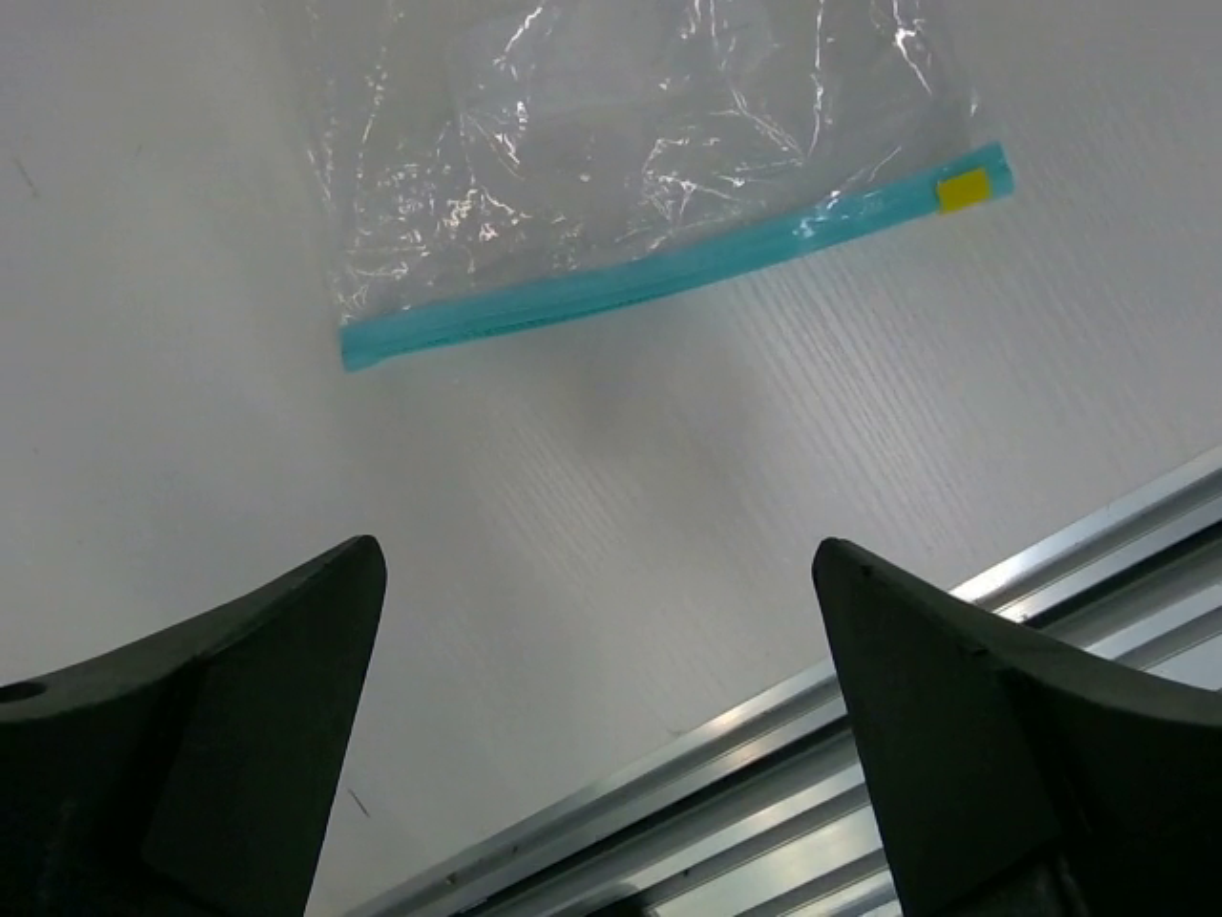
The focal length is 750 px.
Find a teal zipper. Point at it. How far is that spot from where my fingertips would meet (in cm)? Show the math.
Where the fingertips would meet: pixel (604, 562), depth ≈ 14.9 cm
Teal zipper: pixel (787, 237), depth ≈ 24.8 cm
Ahead = object depth - fingertip depth = 24.8 - 14.9 = 9.9 cm
Right of the fingertips ≈ 6.0 cm
Down from the fingertips ≈ -9.5 cm
Total distance = √(ahead² + right² + down²) = √(9.9² + 6.0² + (-9.5)²) = 15.0 cm
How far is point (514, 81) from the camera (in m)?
0.249
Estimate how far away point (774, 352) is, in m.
0.260
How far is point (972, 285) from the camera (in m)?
0.248
